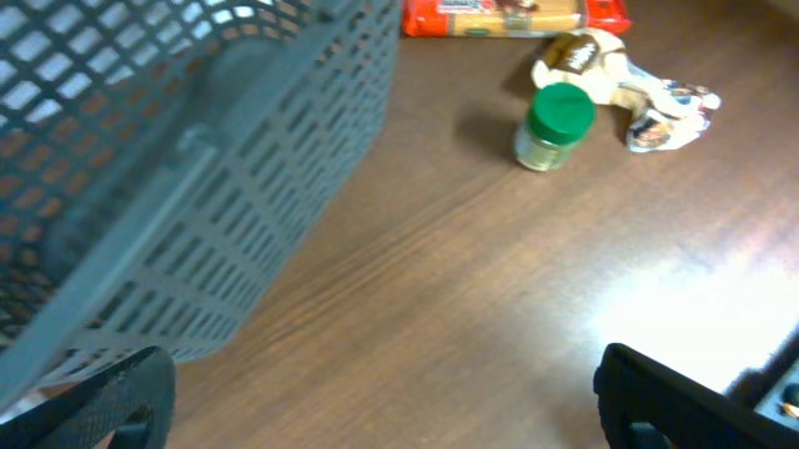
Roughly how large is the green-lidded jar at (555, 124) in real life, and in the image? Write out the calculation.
Real size ~ 9.8 cm
Opposite edges: (532, 168), (576, 87)
Size in the image = sqrt((576 - 532)**2 + (168 - 87)**2) = 92 px
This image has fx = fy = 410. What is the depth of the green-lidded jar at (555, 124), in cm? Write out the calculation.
Depth = focal length * real size / size in the image = 410 * 9.8 / 92 = 43.7 cm
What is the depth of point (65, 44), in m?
0.360
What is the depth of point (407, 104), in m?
0.523
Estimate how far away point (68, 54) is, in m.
0.365
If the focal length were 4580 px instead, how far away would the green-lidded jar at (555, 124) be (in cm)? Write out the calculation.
Depth = focal length * real size / size in the image = 4580 * 9.8 / 92 = 487.9 cm
